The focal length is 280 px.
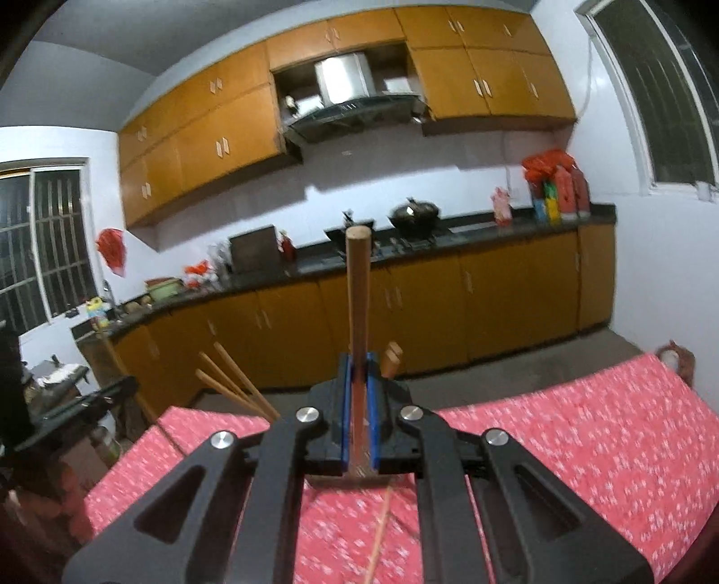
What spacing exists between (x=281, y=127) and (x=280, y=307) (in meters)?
1.101

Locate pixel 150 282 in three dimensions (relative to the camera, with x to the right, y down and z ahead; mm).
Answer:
(-1795, -92, 1887)

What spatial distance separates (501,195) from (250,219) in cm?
186.2

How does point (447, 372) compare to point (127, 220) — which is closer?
point (447, 372)

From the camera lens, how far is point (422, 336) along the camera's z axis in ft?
4.881

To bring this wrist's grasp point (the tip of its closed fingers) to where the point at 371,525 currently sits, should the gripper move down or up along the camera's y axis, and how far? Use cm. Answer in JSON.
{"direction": "down", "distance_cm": 26.3}

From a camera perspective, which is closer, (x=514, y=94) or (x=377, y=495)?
(x=377, y=495)

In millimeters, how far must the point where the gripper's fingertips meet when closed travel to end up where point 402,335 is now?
1402

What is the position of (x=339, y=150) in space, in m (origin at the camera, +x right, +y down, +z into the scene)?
(-0.135, -1.012, 1.781)

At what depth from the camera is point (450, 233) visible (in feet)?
5.379

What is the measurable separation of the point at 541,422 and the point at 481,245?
3.674ft

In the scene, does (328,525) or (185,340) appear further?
(185,340)

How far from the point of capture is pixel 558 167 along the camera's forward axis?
4.322 ft

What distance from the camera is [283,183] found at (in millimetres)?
1882

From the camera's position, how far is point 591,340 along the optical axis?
1339mm

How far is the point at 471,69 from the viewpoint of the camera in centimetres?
119.1

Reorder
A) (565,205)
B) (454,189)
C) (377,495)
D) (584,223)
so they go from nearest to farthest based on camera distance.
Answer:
(377,495)
(584,223)
(565,205)
(454,189)

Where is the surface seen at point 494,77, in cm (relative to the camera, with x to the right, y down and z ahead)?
(85.5, -135.7, 118.5)

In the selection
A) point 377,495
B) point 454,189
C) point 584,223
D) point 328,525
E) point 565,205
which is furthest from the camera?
point 454,189

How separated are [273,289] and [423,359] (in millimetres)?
934

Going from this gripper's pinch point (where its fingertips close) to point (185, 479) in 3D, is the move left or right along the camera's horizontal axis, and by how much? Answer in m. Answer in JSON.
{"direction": "left", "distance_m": 0.043}

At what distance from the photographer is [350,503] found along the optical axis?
303 mm

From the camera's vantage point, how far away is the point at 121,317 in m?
1.462

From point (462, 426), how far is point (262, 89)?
1.972 metres

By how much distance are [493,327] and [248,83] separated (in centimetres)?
217.9

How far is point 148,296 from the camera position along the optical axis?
6.185 feet

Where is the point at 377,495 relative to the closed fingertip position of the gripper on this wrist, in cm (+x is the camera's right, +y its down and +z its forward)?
(2.6, 24.7, 18.1)
